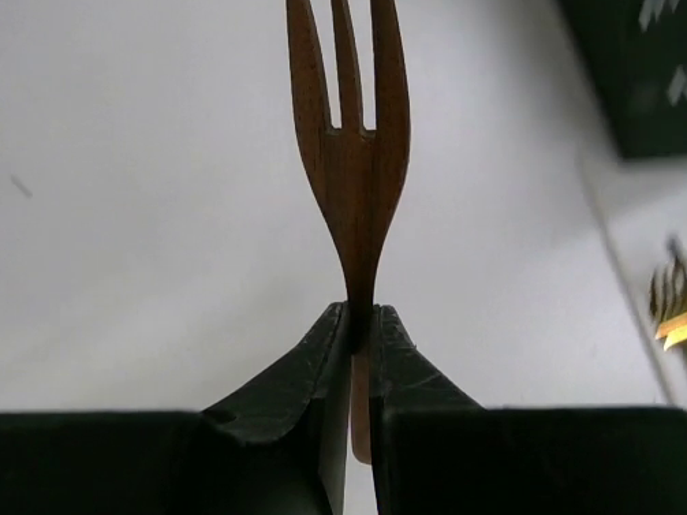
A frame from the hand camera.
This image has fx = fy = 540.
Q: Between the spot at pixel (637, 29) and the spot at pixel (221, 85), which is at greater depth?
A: The spot at pixel (221, 85) sits farther back.
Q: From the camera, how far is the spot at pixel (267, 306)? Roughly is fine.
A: Somewhere near 306 mm.
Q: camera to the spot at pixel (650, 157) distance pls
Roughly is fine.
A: Somewhere near 238 mm.
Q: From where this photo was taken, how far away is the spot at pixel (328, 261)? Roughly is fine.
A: It's about 301 mm away.
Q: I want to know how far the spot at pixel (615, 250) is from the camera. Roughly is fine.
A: Estimated at 287 mm.
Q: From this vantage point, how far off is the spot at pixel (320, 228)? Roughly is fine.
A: The spot at pixel (320, 228) sits about 299 mm away.
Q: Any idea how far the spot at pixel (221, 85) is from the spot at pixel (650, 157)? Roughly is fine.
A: Approximately 222 mm.
